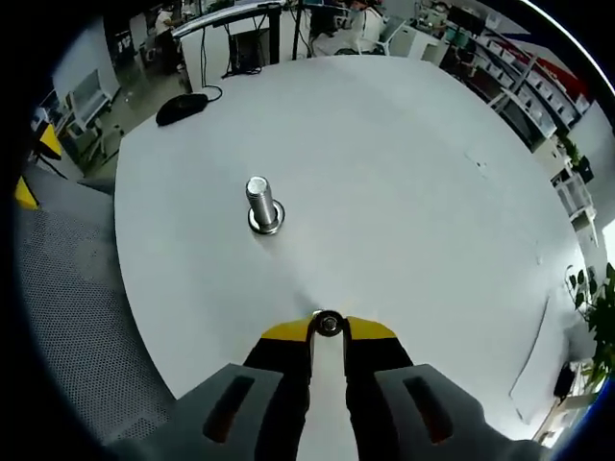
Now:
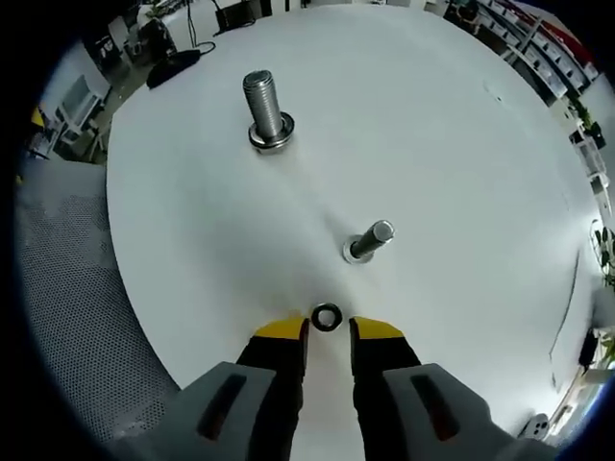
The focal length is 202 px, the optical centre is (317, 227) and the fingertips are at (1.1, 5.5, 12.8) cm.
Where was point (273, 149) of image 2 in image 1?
[268, 234]
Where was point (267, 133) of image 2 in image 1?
[263, 221]
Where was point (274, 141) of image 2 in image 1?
[269, 228]
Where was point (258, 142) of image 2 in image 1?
[255, 227]
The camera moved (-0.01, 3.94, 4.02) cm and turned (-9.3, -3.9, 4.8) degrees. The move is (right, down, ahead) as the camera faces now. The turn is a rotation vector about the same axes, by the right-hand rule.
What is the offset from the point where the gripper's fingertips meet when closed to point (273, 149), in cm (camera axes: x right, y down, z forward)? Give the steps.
Same point in image 1: (268, 234)
Lens distortion: too large to triangulate
Depth ≈ 14.3 cm
Right of the camera ≈ -3.4 cm
Down from the camera ≈ -6.0 cm
From the fingertips = (right, down, depth) - fingertips = (-3.4, -6.0, 14.3) - (1.1, 5.5, 12.8) = (-4.5, -11.5, 1.5) cm
Would the fingertips close on that exact spot? no
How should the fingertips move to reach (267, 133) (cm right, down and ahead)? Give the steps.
Same point in image 1: (263, 221)
Lens distortion: too large to triangulate
Depth ≈ 13.4 cm
Right of the camera ≈ -3.7 cm
Down from the camera ≈ -7.0 cm
From the fingertips = (right, down, depth) - fingertips = (-3.7, -7.0, 13.4) - (1.1, 5.5, 12.8) = (-4.8, -12.5, 0.6) cm
Would the fingertips close on that exact spot? no
